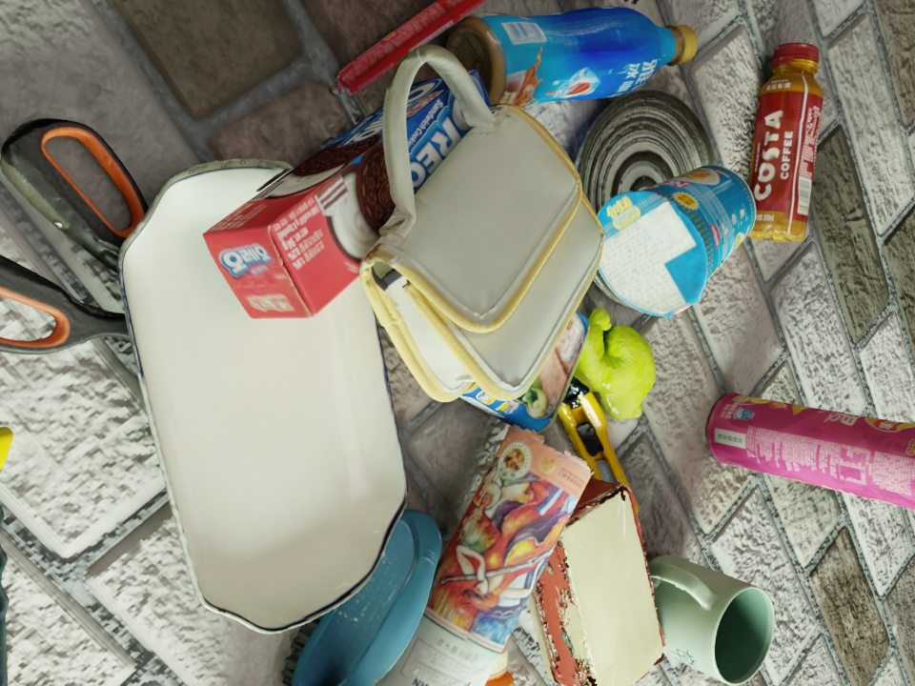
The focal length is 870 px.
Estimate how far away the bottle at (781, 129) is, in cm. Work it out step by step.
Edge pixels: (798, 42), (772, 240)
Real size ≈ 18.3 cm
Size in pixels = √((798 − 772)² + (240 − 42)²) = 200 px
Depth = focal length × real size ÷ size in pixels = 870 × 18.3 ÷ 200 = 79.6 cm
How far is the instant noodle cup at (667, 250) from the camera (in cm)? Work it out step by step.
Edge pixels: (597, 218), (755, 218)
Real size ≈ 12.1 cm
Size in pixels = 755 − 597 = 158 px
Depth = focal length × real size ÷ size in pixels = 870 × 12.1 ÷ 158 = 66.6 cm
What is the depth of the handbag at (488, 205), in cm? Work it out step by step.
Edge pixels: (443, 47), (443, 402)
Real size ≈ 20.3 cm
Size in pixels = 402 − 47 = 355 px
Depth = focal length × real size ÷ size in pixels = 870 × 20.3 ÷ 355 = 49.7 cm
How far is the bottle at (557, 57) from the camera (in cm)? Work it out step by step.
Edge pixels: (449, 51), (696, 35)
Real size ≈ 18.0 cm
Size in pixels = √((696 − 449)² + (51 − 35)²) = 248 px
Depth = focal length × real size ÷ size in pixels = 870 × 18.0 ÷ 248 = 63.1 cm
